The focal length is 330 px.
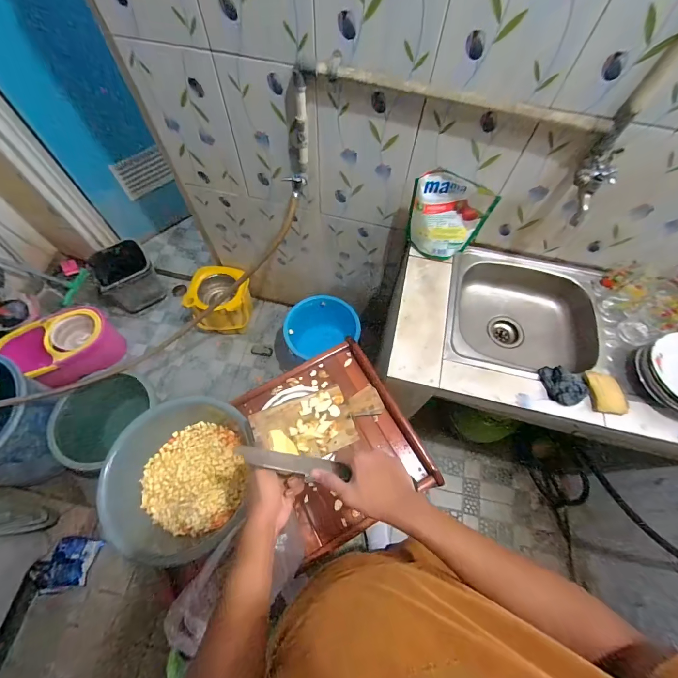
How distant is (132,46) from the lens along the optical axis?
2.495ft

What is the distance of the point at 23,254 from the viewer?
1.528 m

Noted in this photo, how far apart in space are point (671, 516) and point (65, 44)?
2.450 meters

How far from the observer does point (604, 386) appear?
78.1cm

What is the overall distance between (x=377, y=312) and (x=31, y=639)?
159.7 centimetres

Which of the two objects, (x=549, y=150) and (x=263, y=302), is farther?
(x=263, y=302)

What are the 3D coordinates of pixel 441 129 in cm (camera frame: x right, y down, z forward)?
(23.4, -47.9, 74.3)

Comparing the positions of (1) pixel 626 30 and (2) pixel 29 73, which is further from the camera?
(2) pixel 29 73

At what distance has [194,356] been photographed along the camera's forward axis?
1.542 meters

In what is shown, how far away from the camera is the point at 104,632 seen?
109.2cm

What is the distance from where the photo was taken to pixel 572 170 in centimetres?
73.5

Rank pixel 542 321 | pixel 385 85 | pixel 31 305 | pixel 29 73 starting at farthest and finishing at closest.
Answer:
1. pixel 31 305
2. pixel 29 73
3. pixel 542 321
4. pixel 385 85

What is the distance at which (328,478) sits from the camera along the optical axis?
1.415ft

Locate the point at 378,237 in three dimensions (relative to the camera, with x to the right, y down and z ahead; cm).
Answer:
(13.3, -34.3, 109.6)

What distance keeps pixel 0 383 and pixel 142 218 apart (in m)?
1.006

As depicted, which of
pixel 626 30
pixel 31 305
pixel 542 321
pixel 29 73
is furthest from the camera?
pixel 31 305

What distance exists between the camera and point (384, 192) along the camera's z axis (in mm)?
919

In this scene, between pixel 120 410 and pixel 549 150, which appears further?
pixel 120 410

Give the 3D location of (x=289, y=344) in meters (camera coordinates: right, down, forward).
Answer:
(-0.199, 0.021, 1.318)

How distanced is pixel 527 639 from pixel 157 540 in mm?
676

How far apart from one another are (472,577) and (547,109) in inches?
32.42

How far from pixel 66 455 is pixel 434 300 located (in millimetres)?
1352

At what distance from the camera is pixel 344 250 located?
119.8cm
